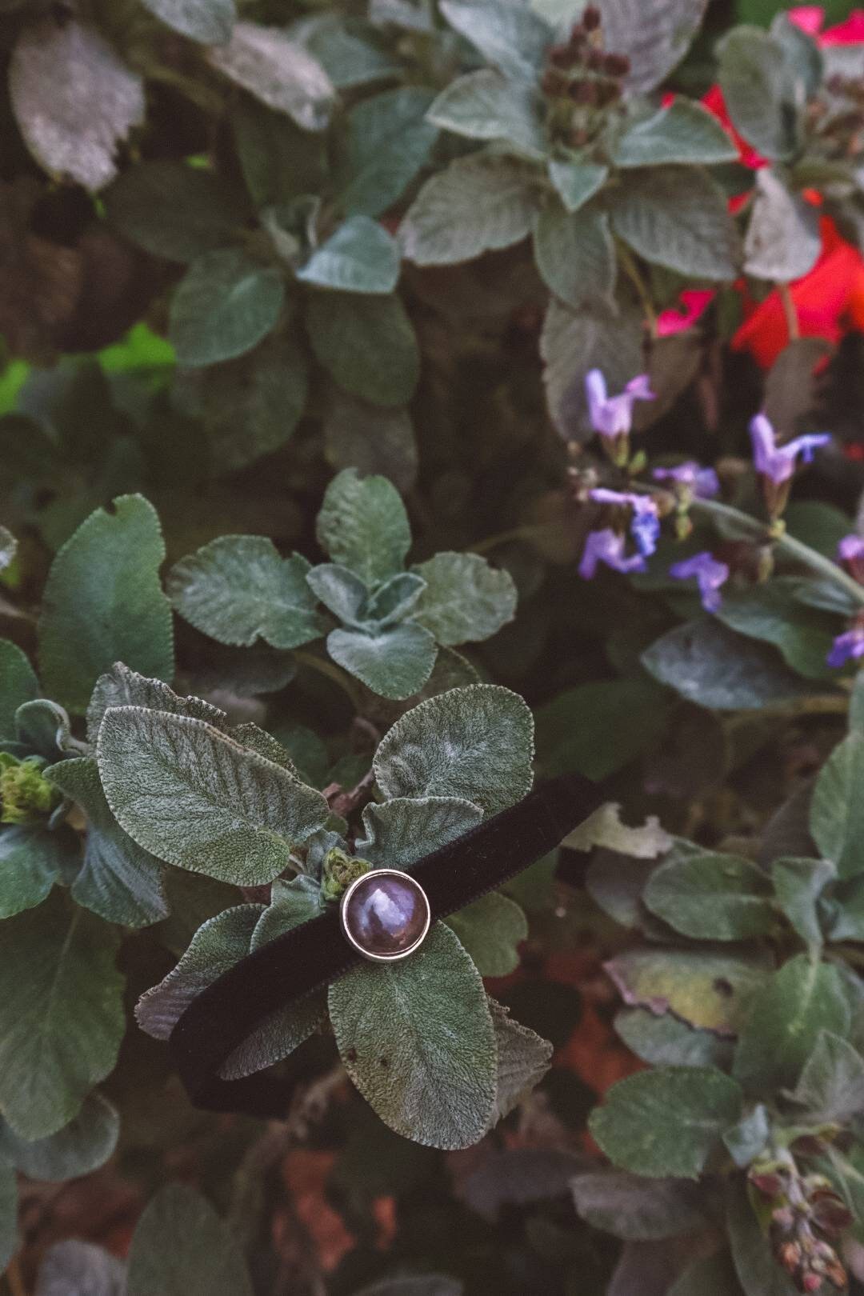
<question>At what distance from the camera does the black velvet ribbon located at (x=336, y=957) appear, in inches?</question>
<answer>~9.6 in</answer>
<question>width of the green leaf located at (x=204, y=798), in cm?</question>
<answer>~2.2 cm</answer>
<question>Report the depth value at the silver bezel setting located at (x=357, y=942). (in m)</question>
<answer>~0.239 m</answer>
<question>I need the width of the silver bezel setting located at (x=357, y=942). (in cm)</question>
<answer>~1.5 cm</answer>
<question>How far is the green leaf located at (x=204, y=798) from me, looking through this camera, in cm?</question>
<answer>~24.7 cm</answer>
